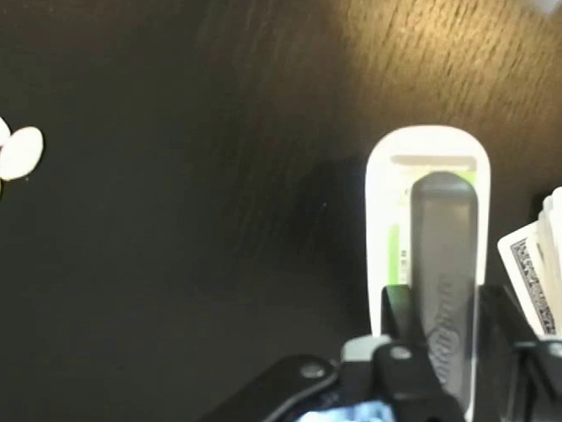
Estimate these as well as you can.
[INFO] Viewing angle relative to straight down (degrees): 6
